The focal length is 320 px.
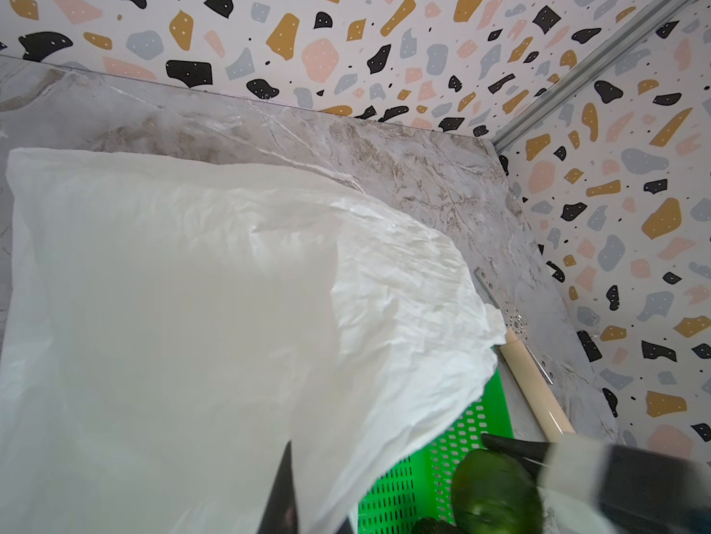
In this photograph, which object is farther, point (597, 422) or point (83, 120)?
point (597, 422)

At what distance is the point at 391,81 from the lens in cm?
53.8

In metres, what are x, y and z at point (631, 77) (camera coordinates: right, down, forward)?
(0.464, -0.303, 0.638)

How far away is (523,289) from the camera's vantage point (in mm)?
617

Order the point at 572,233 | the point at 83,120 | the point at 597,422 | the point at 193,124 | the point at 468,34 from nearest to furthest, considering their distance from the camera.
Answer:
the point at 83,120 → the point at 193,124 → the point at 468,34 → the point at 597,422 → the point at 572,233

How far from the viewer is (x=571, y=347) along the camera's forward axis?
0.627 metres

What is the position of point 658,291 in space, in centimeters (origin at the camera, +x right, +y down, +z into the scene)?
(51.1, 4.0, 63.3)

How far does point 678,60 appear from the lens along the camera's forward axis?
0.599 meters

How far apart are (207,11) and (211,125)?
0.361 ft

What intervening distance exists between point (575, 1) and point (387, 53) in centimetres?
28.3

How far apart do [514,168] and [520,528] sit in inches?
28.85

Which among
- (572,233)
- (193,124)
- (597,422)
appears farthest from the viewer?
(572,233)

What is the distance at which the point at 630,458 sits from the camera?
164 mm

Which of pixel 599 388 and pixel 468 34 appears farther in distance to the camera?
pixel 599 388

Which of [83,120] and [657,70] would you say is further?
[657,70]

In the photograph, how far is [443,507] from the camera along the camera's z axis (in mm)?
339

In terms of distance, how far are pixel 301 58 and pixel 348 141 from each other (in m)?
0.127

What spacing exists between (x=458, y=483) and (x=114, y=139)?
0.435 meters

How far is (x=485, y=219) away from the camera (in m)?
0.636

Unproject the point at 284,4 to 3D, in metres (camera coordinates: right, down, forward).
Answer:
(-0.087, -0.287, 0.377)

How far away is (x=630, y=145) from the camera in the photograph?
2.116 feet

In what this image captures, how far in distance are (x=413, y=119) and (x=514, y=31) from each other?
7.16 inches

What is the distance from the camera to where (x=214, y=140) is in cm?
38.3
